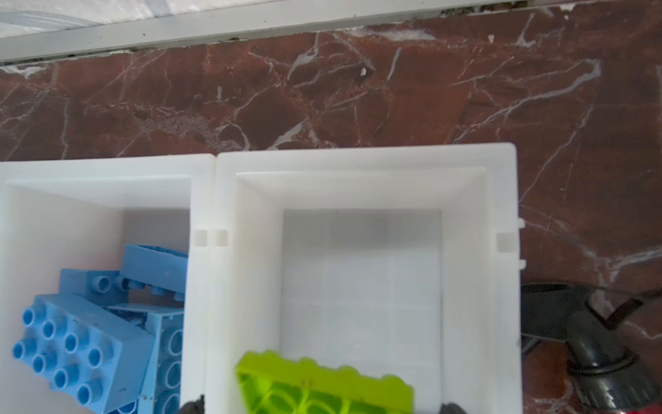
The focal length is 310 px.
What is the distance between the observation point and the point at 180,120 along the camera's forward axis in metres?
0.234

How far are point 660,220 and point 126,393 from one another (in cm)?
29.2

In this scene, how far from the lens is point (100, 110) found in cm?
24.4

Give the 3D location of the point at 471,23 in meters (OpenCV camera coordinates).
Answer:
(0.088, -0.108, 0.216)

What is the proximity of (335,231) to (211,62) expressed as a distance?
0.491 feet

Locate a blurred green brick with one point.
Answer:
[331, 410]

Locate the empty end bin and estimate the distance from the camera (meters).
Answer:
[363,163], 0.129 meters

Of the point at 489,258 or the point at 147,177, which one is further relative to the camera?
the point at 147,177

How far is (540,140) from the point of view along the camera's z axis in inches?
7.84

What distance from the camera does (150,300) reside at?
0.186 metres

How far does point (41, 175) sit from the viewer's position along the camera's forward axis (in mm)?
148

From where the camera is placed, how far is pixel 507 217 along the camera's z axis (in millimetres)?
120

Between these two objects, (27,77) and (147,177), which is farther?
(27,77)

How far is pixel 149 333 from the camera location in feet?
0.489

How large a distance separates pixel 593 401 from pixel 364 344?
0.364ft

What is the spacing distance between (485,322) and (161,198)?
176 millimetres

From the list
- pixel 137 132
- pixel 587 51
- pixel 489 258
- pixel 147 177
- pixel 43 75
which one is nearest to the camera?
pixel 489 258

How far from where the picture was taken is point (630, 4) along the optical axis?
0.675 feet

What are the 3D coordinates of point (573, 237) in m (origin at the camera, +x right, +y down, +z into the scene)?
(0.139, 0.018, 0.188)
